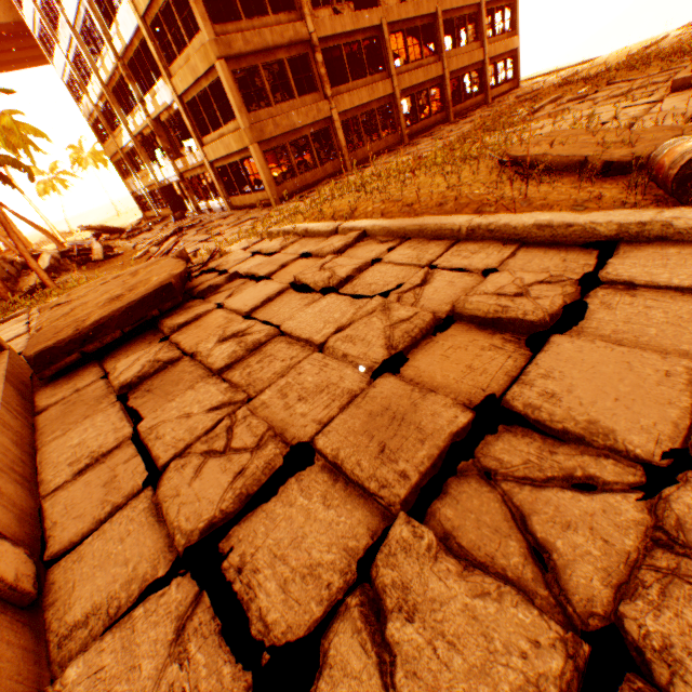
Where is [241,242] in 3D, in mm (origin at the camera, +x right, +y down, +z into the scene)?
(-2500, -2474, 8289)

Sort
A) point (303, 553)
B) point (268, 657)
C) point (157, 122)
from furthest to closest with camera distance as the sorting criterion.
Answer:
point (157, 122) → point (303, 553) → point (268, 657)

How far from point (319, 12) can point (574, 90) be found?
1223 cm

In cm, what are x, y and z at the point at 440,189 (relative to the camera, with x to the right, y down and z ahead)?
(166, -275, 608)

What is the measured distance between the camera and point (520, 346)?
251 cm

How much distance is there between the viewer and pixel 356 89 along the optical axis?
18.1 metres

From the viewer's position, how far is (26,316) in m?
8.99

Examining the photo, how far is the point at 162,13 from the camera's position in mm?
14609

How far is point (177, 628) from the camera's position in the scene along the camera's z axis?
1.65 m

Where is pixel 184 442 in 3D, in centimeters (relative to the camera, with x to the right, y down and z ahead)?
(-128, 77, 274)

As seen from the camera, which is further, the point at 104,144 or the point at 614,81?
the point at 104,144

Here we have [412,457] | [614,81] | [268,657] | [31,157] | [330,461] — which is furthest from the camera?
[31,157]

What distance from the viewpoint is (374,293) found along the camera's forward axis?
3.98 metres

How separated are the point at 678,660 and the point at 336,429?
5.59 ft

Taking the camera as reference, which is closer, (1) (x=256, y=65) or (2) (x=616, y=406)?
(2) (x=616, y=406)

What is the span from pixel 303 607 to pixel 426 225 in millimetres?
4438

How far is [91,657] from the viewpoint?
1.62 m

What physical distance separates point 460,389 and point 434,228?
298 cm

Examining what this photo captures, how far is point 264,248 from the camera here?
694 centimetres

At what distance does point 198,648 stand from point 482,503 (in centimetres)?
147

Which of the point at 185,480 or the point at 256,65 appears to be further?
the point at 256,65

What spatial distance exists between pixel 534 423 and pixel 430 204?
462cm

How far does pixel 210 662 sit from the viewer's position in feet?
4.95
